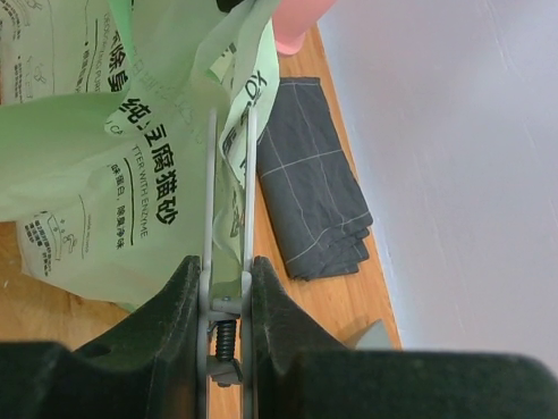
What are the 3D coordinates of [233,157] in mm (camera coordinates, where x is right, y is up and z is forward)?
(-14, 16, 138)

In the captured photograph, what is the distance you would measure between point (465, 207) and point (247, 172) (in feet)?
1.903

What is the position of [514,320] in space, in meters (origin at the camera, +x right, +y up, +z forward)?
(0.316, -0.150, 0.612)

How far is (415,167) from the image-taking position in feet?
2.253

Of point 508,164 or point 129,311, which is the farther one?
point 508,164

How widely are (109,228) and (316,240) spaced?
35.0 cm

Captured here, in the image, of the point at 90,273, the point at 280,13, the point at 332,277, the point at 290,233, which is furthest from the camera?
the point at 332,277

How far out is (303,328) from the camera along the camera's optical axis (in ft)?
0.286

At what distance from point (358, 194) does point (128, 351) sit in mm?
562

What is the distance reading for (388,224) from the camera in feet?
2.333

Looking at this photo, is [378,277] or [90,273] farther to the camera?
[378,277]

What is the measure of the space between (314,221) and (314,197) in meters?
0.032

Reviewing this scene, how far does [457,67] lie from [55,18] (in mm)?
587

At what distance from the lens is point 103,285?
0.202 meters

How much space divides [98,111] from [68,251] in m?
0.077

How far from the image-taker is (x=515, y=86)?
608 millimetres

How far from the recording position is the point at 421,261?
68.3cm

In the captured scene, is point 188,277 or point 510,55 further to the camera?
point 510,55

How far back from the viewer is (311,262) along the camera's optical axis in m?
0.492

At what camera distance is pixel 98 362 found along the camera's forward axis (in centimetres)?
6.5

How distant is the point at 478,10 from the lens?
633 millimetres

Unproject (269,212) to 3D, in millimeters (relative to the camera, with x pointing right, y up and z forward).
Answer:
(-11, -4, 495)

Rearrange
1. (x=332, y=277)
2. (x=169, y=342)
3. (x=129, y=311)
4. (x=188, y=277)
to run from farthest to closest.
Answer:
(x=332, y=277) > (x=129, y=311) > (x=188, y=277) > (x=169, y=342)
